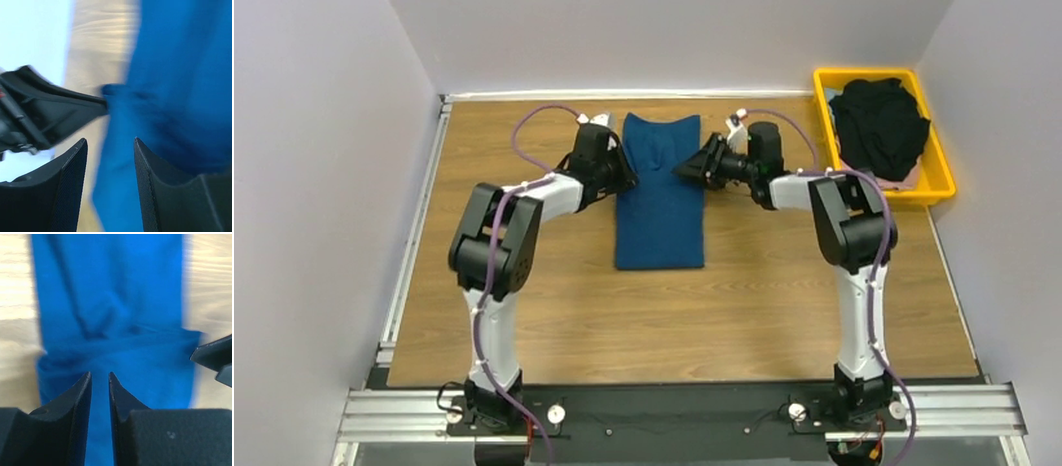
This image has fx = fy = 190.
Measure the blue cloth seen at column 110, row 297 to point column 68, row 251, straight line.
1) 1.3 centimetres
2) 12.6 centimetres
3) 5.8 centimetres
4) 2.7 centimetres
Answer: 3) 5.8 centimetres
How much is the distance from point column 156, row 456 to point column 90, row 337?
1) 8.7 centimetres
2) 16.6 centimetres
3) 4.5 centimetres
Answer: 2) 16.6 centimetres
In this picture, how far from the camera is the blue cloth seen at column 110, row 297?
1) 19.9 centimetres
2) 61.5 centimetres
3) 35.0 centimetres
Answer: 1) 19.9 centimetres
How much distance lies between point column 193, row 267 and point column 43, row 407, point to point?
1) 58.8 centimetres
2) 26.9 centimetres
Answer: 2) 26.9 centimetres
